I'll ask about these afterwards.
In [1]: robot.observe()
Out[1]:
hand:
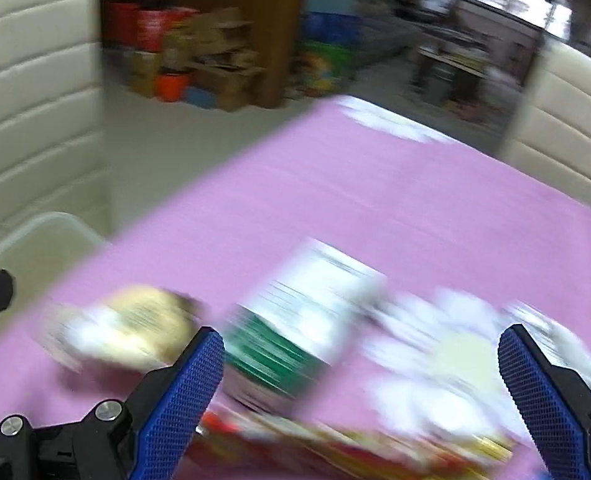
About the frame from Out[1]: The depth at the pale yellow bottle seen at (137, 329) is 17.5 centimeters.
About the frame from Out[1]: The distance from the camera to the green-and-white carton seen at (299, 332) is 18.5 centimeters.
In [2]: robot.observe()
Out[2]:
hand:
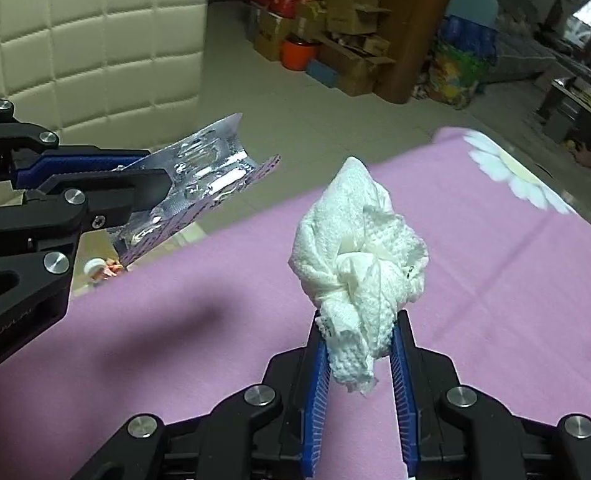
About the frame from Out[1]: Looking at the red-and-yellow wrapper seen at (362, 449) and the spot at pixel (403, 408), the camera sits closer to the red-and-yellow wrapper seen at (362, 449).
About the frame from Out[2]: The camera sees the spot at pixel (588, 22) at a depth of 348.9 centimeters.
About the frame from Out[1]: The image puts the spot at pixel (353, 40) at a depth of 233.3 centimeters.
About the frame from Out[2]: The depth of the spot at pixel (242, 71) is 203.8 centimeters.
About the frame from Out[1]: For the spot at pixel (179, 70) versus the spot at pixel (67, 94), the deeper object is the spot at pixel (179, 70).
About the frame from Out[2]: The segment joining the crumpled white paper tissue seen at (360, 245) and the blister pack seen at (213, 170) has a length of 7.8 centimeters.
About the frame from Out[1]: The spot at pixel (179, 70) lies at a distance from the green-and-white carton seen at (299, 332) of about 228.2 centimeters.
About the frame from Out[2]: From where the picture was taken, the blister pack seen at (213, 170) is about 16.2 centimeters away.
